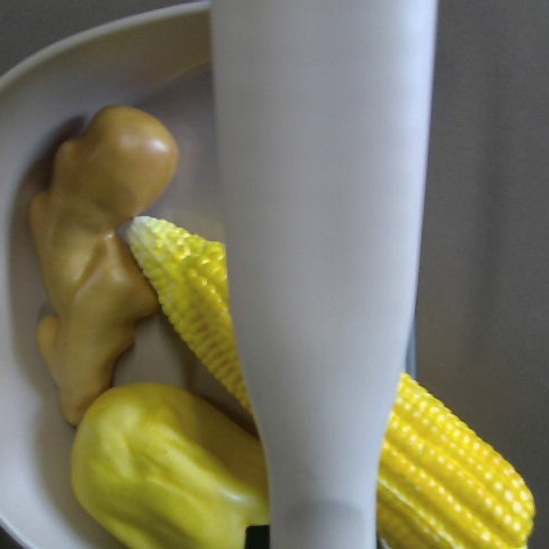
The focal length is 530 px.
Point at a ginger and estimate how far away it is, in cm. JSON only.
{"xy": [111, 170], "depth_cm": 19.4}
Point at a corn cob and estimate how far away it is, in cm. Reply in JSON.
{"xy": [450, 492], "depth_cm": 15.2}
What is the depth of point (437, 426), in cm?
16.2
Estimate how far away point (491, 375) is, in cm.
22.3
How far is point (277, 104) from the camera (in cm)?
10.1
